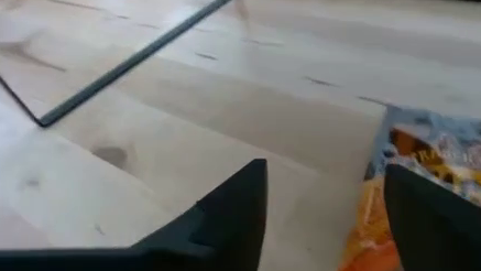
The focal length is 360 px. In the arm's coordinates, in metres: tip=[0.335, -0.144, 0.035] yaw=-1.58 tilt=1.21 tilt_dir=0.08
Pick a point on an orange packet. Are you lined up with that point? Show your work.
Orange packet: pixel (470, 185)
Going straight down, the gripper lands at: (344, 237)
Gap right in the image ≈ 0.053 m
Gap up in the image ≈ 0.020 m
Image right, in the arm's axes = (cos(yaw), sin(yaw)) = (cos(-1.58), sin(-1.58)) = (-0.009, -1.000)
Image up, in the arm's axes = (-sin(yaw), cos(yaw)) = (1.000, -0.009)
Move = gap right · image right + gap up · image up = 0.053 · (-0.009, -1.000) + 0.020 · (1.000, -0.009) = (0.020, -0.053) m
New position = tip + move = (0.335, -0.144) + (0.020, -0.053) = (0.355, -0.197) m
Distance to move = √(0.020² + (-0.053)²) = 0.057 m
Lined up (within 0.02 m)? 0.057 ≥ 0.02, so no
